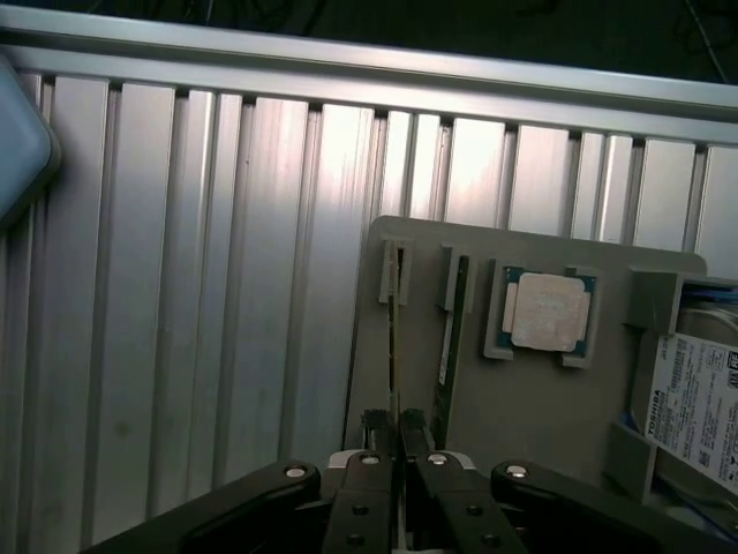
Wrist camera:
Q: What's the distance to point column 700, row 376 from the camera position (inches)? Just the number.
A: 8.5
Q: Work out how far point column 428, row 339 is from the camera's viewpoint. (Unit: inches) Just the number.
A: 10.6
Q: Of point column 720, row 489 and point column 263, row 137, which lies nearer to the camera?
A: point column 720, row 489
